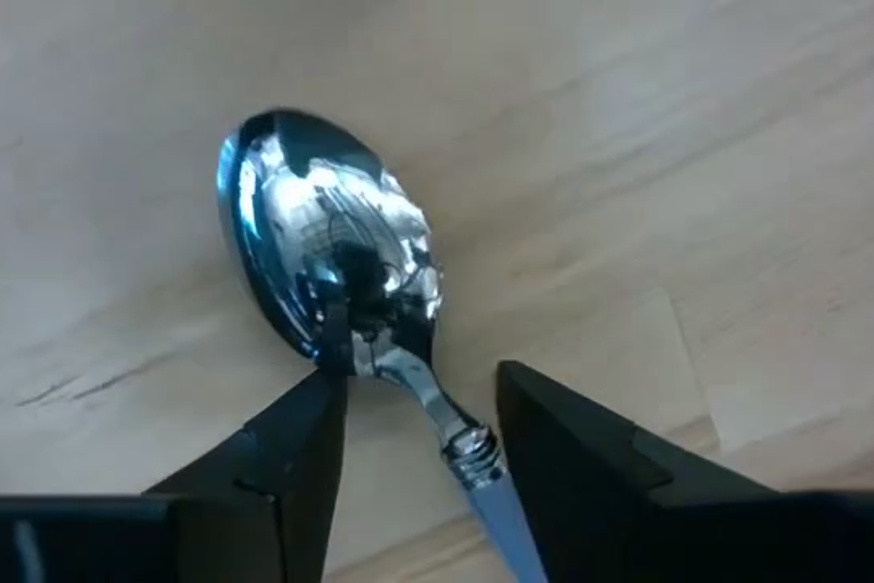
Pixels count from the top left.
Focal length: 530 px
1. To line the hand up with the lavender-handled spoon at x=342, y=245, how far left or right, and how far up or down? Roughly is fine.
2 centimeters to the left and 3 centimeters up
